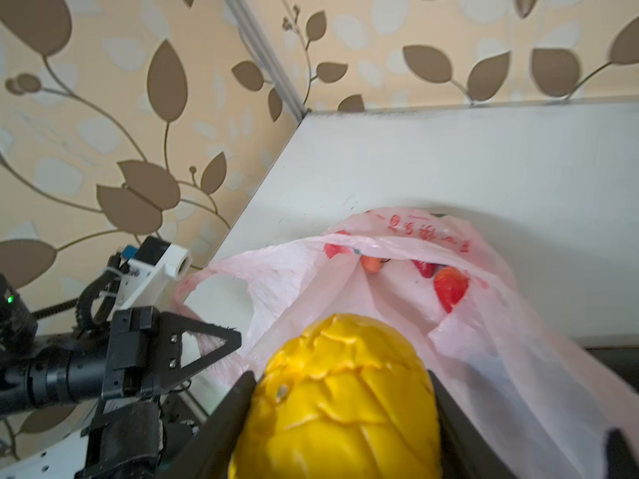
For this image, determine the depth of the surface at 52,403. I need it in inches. 9.2 inches
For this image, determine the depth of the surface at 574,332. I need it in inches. 11.6 inches
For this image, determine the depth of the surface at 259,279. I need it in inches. 13.0 inches
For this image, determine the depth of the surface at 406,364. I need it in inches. 2.9 inches
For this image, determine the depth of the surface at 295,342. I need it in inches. 3.3 inches
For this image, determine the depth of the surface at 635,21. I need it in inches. 13.4 inches
